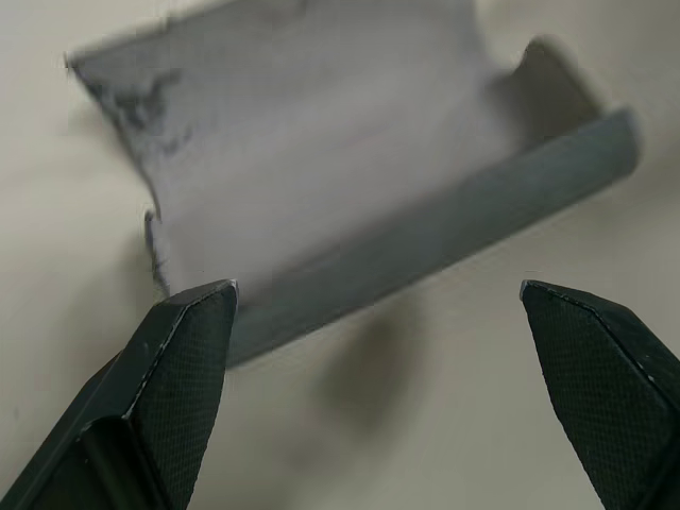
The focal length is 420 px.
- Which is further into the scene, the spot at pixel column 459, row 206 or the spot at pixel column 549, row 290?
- The spot at pixel column 459, row 206.
